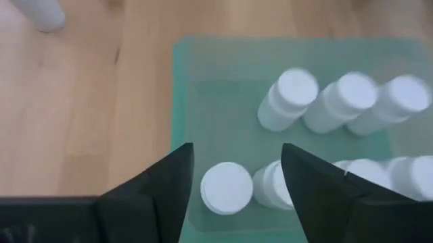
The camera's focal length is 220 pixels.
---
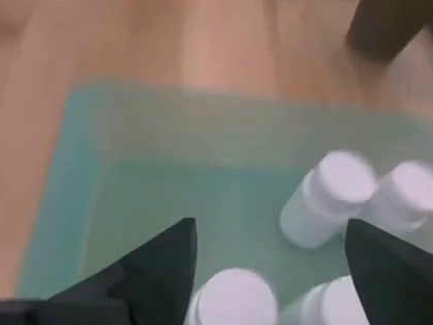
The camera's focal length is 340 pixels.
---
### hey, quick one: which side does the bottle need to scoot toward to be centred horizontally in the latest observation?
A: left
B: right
A

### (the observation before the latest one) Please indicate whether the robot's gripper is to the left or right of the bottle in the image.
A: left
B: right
A

